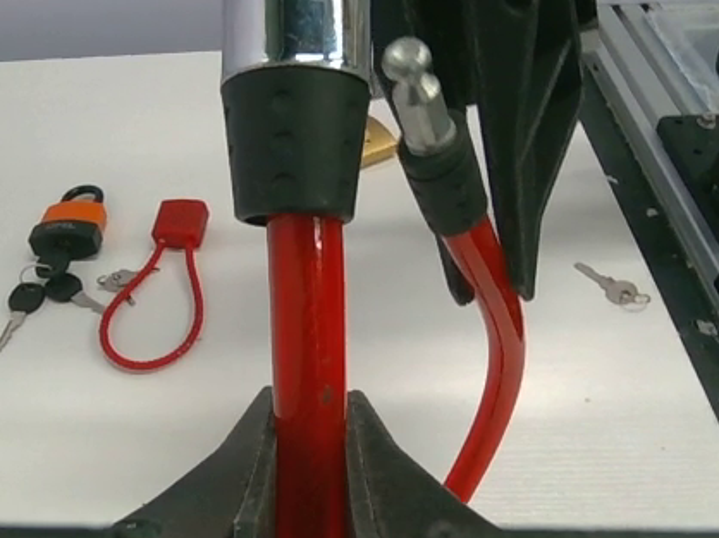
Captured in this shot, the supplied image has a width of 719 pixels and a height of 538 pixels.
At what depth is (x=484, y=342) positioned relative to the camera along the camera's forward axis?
1.330 ft

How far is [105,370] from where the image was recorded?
0.391 m

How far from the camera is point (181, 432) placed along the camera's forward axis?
36.1 cm

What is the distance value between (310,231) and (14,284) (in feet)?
1.339

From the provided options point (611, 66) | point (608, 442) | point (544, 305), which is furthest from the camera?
point (611, 66)

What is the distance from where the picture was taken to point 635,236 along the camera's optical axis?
0.486 metres

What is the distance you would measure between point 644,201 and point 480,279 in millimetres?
383

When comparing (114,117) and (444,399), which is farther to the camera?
(114,117)

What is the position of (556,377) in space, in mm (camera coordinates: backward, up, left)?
(-387, -63, -113)

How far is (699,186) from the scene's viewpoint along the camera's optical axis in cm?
49.1

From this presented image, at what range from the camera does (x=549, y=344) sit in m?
0.404

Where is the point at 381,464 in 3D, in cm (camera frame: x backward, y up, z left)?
(-9.7, -2.9, -0.3)

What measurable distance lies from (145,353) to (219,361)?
47mm

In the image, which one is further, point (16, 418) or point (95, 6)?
point (95, 6)

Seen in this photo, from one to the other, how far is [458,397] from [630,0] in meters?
0.536

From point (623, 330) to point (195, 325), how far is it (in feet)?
0.859

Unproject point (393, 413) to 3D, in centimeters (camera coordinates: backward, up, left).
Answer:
(-37.0, -8.1, -1.8)

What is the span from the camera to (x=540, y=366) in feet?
1.286

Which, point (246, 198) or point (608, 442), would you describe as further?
point (608, 442)

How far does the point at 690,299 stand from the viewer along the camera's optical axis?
0.449m

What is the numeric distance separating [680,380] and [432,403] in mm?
143

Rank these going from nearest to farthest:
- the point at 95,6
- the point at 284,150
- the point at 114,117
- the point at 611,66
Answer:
1. the point at 284,150
2. the point at 114,117
3. the point at 611,66
4. the point at 95,6

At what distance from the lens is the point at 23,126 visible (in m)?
0.576
